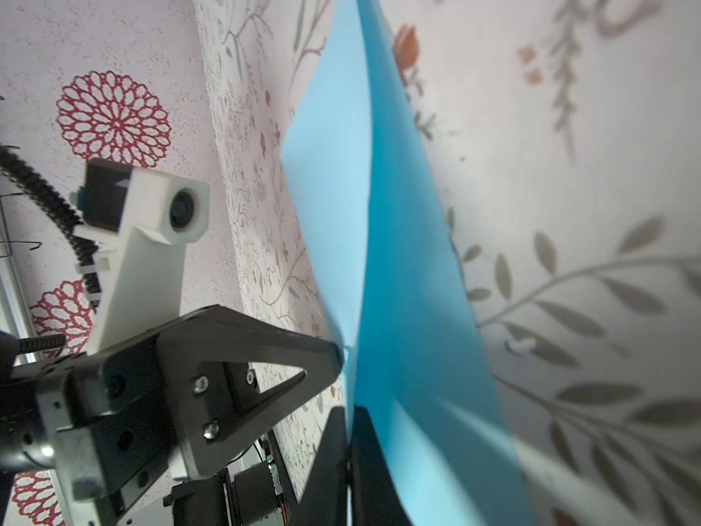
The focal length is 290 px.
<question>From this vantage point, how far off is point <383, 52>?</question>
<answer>About 7.8 cm.</answer>
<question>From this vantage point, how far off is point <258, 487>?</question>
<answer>About 41.2 cm.</answer>
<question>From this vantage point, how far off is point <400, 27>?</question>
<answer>About 7.2 cm.</answer>
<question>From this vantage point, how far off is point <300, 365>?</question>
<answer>About 13.9 cm.</answer>
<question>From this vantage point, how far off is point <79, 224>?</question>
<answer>About 14.3 cm.</answer>
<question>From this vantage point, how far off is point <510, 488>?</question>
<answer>About 6.8 cm.</answer>
